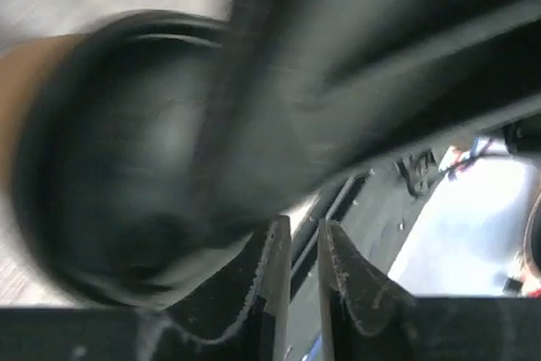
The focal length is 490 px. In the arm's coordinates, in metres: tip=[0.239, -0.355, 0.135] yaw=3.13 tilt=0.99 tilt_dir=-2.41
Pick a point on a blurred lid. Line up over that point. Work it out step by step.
Blurred lid: at (115, 176)
Spot straight below the gripper: (114, 158)
Error right in the image ≈ -0.050 m
Error up in the image ≈ 0.024 m (measured parallel to the ground, though from here the point appears below the landing spot)
Image right, in the arm's axes = (cos(yaw), sin(yaw)) = (cos(3.13), sin(3.13)) = (-1.000, 0.012)
Image up, in the arm's axes = (-sin(yaw), cos(yaw)) = (-0.012, -1.000)
Move = error right · image right + error up · image up = -0.050 · (-1.000, 0.012) + 0.024 · (-0.012, -1.000) = (0.050, -0.025) m
Target = tip + move = (0.239, -0.355) + (0.050, -0.025) = (0.289, -0.380) m
Length of the move = √(0.050² + (-0.025)²) = 0.056 m
Lined up before moving (within 0.02 m)? 0.056 ≥ 0.02, so no
